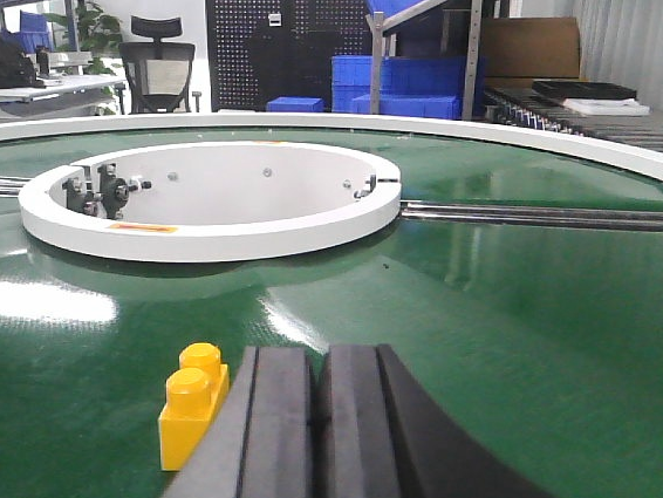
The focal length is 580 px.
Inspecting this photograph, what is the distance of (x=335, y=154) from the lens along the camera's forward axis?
113.3 cm

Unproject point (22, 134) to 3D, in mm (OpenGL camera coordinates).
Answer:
(-763, 284, -1425)

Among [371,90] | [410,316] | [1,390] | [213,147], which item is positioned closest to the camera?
[1,390]

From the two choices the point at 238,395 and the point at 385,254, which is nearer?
the point at 238,395

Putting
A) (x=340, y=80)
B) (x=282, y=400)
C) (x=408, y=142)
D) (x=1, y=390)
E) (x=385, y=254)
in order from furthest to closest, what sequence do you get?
(x=340, y=80) → (x=408, y=142) → (x=385, y=254) → (x=1, y=390) → (x=282, y=400)

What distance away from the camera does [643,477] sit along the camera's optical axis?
36.2 cm

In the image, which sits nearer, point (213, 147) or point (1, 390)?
point (1, 390)

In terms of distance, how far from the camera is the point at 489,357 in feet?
1.583

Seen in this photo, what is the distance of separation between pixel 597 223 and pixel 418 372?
50.7 cm

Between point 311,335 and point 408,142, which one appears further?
point 408,142

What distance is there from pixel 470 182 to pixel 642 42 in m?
2.443

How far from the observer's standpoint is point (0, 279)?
0.618 metres

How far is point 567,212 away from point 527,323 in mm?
399

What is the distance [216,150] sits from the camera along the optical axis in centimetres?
120.7

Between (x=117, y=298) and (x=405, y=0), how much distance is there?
2312mm

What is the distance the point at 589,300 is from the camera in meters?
0.596

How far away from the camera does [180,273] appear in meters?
0.635

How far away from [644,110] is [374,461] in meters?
2.564

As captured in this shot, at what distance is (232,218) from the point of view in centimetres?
122.7

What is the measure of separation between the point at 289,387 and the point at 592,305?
0.553m

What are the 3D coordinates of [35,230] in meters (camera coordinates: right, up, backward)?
(-0.370, 0.023, -0.723)

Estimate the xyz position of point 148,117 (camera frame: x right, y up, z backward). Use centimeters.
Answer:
(-52.2, 37.3, -164.1)

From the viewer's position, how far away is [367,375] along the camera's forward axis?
10.6 centimetres
